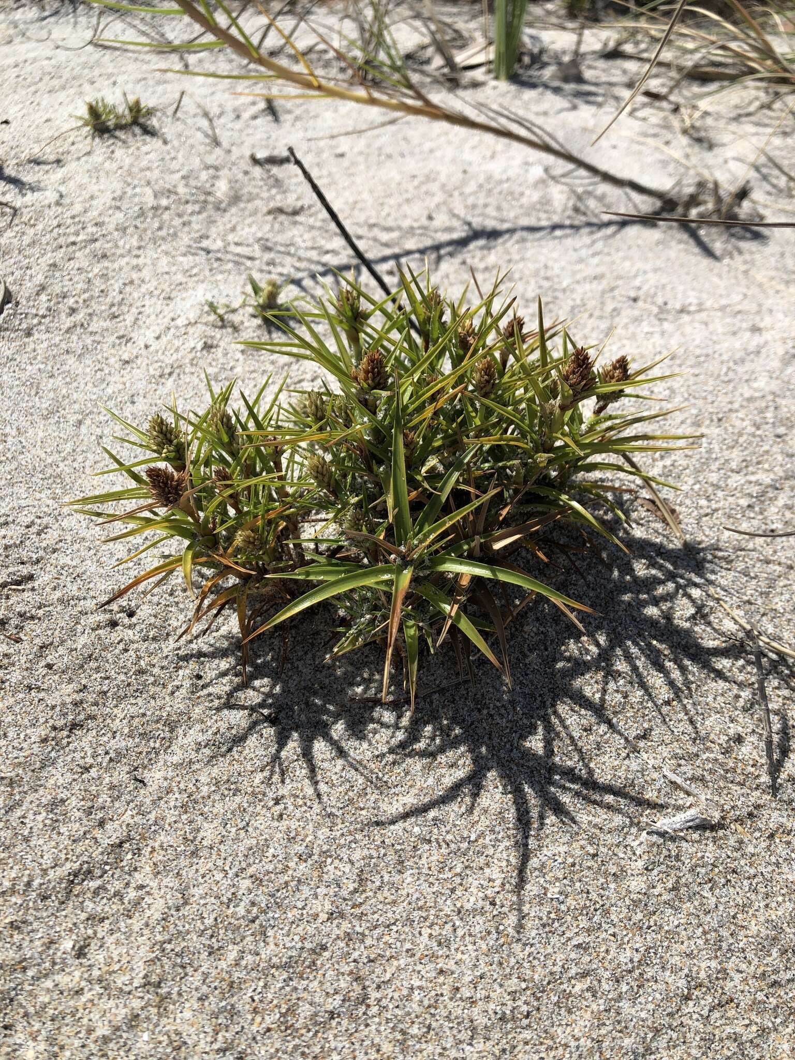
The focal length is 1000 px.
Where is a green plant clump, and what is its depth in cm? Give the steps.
Pixel: (386, 475)
Edges: (111, 539), (661, 411)
Span in pixels = sqrt((661 - 111)^2 + (539 - 411)^2) = 565 px
Real span ≈ 20.0 cm
Depth = focal length * real span / span in pixels = 1000 * 20.0 / 565 = 35.4 cm
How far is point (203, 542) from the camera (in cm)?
34.1
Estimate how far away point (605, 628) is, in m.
0.371
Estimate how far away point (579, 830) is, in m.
0.327
